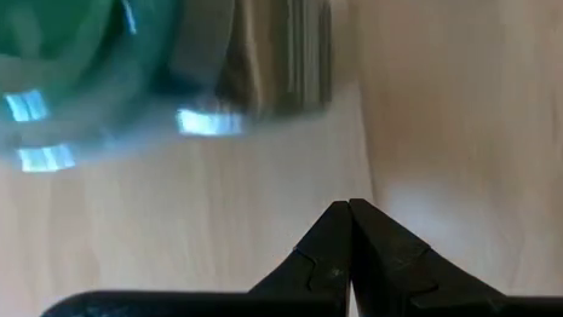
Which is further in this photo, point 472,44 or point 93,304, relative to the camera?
point 472,44

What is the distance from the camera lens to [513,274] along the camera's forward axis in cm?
17.2

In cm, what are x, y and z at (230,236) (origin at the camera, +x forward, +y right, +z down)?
(16.2, -2.0, 3.1)

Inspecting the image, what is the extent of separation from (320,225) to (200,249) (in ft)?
0.31

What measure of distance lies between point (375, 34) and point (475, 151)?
70mm

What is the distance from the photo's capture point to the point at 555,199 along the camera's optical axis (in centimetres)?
16.2

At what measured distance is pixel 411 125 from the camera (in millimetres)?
176

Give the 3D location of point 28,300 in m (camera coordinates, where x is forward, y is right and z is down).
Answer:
(0.197, -0.119, 0.067)

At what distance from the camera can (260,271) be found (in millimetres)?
161

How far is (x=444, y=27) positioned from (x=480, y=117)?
0.04 meters

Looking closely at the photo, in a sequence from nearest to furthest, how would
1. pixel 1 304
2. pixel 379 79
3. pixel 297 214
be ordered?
pixel 297 214 → pixel 379 79 → pixel 1 304

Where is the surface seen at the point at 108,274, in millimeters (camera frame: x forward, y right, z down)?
(182, -76, 51)

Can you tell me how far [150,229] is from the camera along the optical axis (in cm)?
17.2

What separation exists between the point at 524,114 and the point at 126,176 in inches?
6.81

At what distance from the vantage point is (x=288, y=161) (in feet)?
0.51

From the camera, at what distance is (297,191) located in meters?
0.16

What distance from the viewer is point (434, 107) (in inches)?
6.77

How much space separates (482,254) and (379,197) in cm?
5.4

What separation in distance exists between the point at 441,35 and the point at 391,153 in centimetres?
5.7

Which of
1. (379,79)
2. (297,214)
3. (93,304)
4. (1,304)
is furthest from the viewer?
(1,304)

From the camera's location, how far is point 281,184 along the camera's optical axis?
15.6 centimetres

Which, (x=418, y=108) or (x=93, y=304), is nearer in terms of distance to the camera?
(x=93, y=304)

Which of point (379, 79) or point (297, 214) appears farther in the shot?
point (379, 79)
